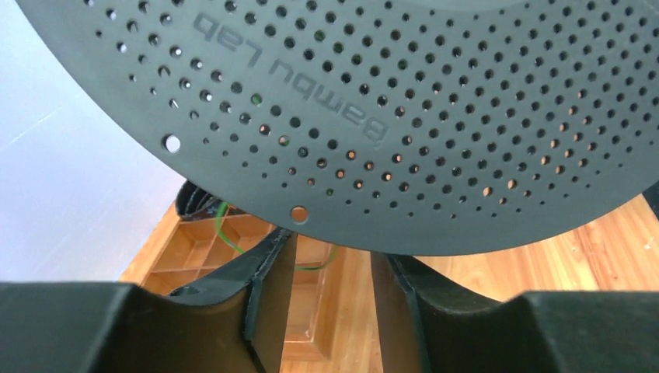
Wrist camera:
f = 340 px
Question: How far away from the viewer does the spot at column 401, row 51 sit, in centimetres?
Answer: 7.1 centimetres.

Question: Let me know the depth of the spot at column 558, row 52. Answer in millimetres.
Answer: 74 millimetres.

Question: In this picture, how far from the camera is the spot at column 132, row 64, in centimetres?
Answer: 6.6 centimetres.

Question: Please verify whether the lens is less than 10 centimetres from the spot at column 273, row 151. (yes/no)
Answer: Yes.

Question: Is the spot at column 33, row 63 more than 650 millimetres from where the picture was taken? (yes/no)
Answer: No.

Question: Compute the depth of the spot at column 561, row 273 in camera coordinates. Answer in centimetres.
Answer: 31.9 centimetres.

